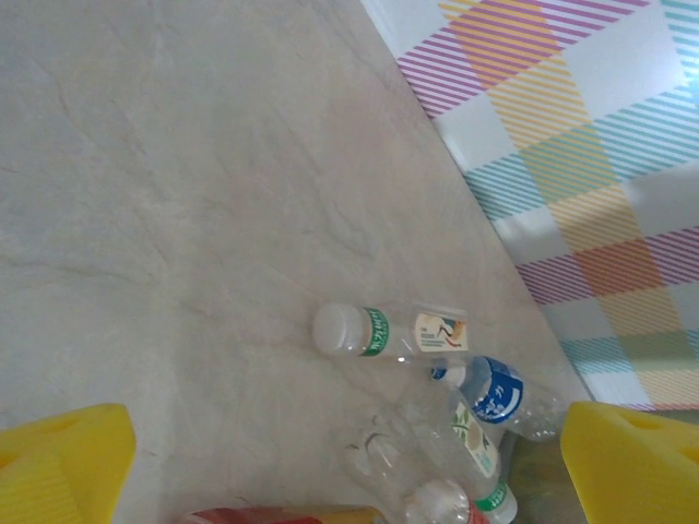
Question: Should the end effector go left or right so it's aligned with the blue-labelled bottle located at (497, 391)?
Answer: Right

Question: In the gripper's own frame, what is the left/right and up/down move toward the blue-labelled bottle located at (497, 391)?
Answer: 15.5 cm to the right; 23.1 cm down

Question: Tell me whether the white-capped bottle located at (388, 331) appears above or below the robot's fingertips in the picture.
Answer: Above

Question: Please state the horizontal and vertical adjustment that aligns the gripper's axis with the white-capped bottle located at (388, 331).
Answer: 3.6 cm to the right; 12.6 cm down

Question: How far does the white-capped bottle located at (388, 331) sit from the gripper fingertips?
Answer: 25.3 cm

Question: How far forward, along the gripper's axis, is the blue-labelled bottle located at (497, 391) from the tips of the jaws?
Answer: 26.0 cm

